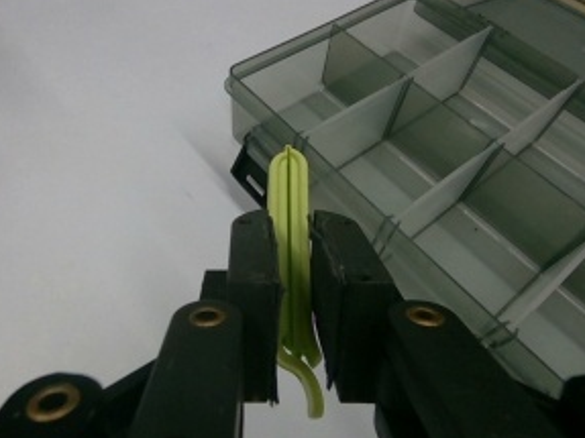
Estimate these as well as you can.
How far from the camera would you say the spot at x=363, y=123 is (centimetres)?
20.1 cm.
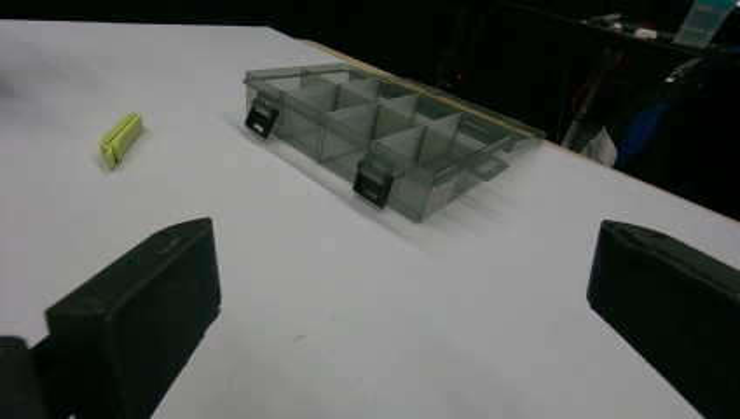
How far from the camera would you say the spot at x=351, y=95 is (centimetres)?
33.5 cm.
